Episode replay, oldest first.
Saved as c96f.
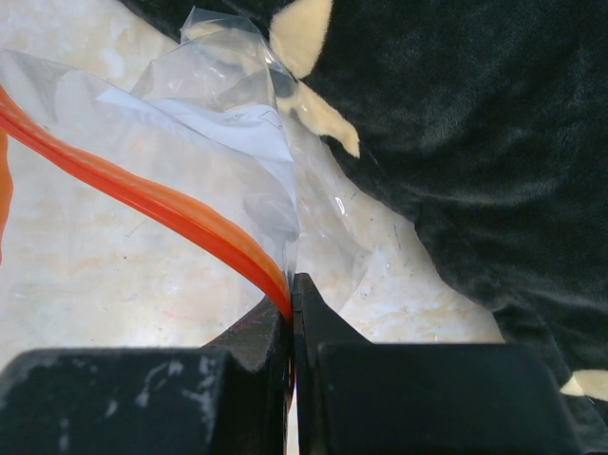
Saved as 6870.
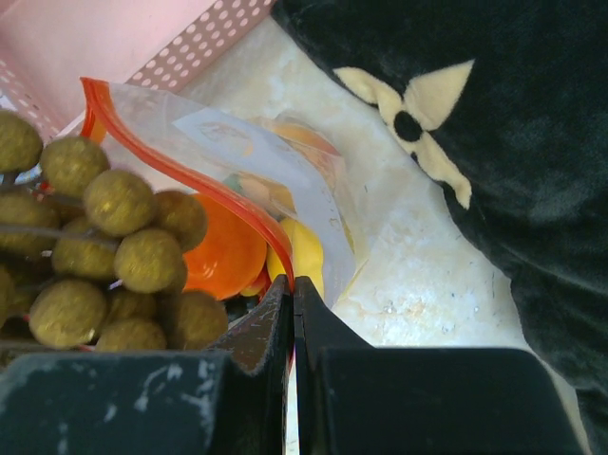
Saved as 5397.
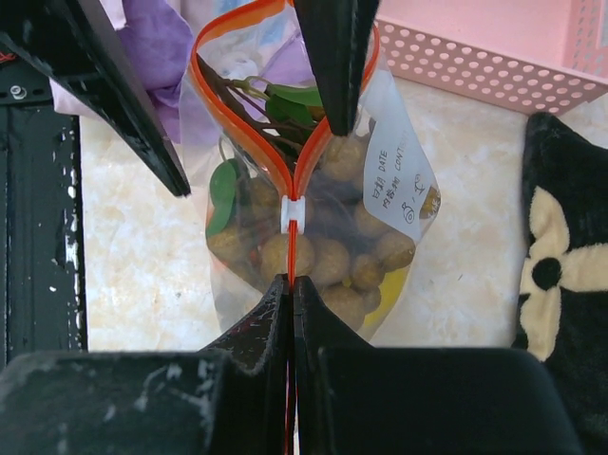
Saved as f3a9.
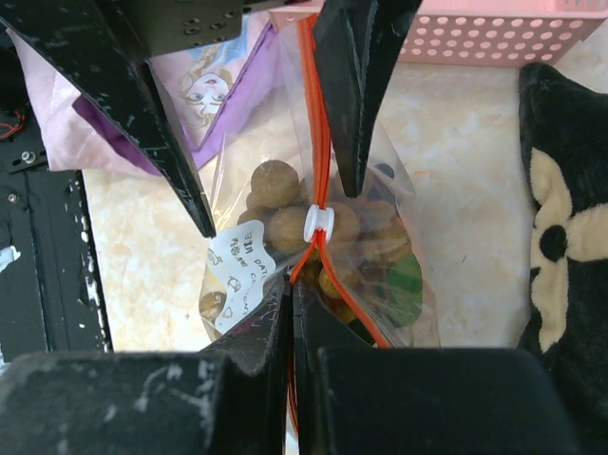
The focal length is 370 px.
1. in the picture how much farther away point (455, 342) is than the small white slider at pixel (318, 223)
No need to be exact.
0.19 m
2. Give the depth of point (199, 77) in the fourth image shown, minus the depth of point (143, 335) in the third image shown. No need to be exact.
0.07 m
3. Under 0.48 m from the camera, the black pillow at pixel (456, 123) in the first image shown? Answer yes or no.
yes
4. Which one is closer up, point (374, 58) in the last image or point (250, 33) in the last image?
point (374, 58) in the last image
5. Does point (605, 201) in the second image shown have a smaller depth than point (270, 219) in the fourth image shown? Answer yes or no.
no
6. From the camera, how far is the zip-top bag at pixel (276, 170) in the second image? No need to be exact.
0.18 m
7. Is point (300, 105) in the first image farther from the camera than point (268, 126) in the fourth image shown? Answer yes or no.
no
